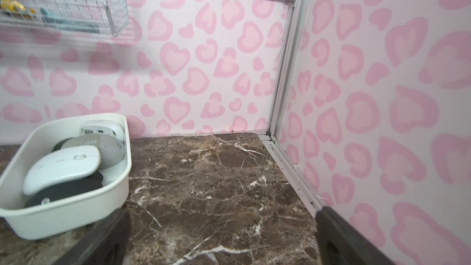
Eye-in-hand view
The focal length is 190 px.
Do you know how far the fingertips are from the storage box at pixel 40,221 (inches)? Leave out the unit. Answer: 11.4
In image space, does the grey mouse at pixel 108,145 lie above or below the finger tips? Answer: above
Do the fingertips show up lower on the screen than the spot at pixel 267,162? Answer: yes
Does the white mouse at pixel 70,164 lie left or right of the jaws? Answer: left
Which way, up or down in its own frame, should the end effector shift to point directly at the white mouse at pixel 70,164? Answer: down
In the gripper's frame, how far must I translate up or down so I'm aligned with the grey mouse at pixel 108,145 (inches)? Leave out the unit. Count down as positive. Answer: +5.7
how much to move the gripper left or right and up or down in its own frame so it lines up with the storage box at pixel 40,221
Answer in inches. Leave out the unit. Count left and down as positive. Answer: [+9.2, +5.6]
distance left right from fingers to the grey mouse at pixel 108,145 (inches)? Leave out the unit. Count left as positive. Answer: +8.9
